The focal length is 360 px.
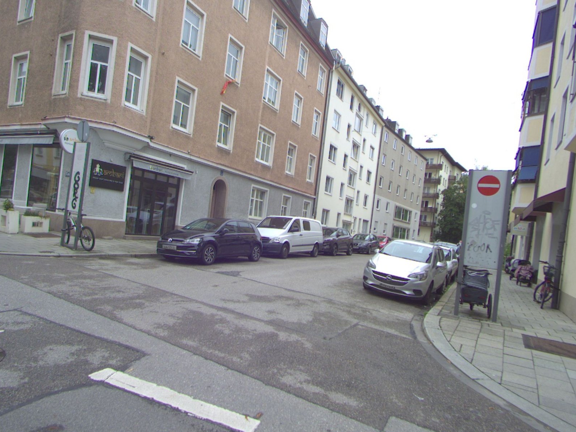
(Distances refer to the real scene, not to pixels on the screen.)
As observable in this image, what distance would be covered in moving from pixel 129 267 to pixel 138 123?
666cm

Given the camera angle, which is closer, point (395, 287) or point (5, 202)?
point (395, 287)

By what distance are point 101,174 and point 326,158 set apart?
20353 millimetres

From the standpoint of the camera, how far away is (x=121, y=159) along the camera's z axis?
13137 mm

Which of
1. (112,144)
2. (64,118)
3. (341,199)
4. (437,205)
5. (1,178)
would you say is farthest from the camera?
(437,205)

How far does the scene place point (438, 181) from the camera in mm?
70872

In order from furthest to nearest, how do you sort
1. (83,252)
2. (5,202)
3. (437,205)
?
(437,205), (5,202), (83,252)

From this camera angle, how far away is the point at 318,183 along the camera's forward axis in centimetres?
2902

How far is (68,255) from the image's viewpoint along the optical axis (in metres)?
8.92

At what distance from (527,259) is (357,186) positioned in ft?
64.9

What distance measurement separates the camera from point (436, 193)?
70519 mm

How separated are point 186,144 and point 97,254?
7608 millimetres

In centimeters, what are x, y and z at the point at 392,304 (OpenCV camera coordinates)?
(243, 200, 835)

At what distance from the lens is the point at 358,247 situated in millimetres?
26339

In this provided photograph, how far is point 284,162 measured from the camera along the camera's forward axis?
2393 cm

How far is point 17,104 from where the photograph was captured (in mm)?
14647

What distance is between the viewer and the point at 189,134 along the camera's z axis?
52.8 ft

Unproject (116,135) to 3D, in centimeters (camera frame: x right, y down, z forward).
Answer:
(-609, -273, 1245)

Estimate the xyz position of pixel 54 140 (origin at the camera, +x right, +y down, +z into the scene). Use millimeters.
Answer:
(-8625, -2662, 12828)

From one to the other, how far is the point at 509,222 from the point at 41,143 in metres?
14.7

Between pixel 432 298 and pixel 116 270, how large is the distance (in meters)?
8.04

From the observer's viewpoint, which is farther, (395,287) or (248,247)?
(248,247)

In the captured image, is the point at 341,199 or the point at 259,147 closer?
the point at 259,147
